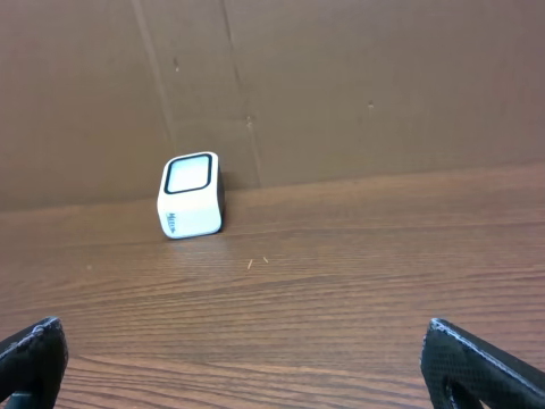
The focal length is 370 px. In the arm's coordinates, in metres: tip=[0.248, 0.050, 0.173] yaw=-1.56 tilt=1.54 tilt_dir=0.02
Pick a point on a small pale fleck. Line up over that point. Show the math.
Small pale fleck: at (250, 264)
Going straight down, the gripper lands: below the image
Offset right in the image: about -0.031 m
Offset up in the image: about 0.304 m
Image right, in the arm's axes = (cos(yaw), sin(yaw)) = (cos(-1.56), sin(-1.56)) = (0.011, -1.000)
Image up, in the arm's axes = (-sin(yaw), cos(yaw)) = (1.000, 0.011)
Move = offset right * image right + offset up * image up = -0.031 * (0.011, -1.000) + 0.304 * (1.000, 0.011) = (0.304, 0.034) m
Goal = tip + move = (0.248, 0.050) + (0.304, 0.034) = (0.552, 0.084) m
Length of the move = sqrt(0.304^2 + 0.034^2) = 0.306 m
Lined up before the move (within 0.02 m)? 0.306 >= 0.02, so no
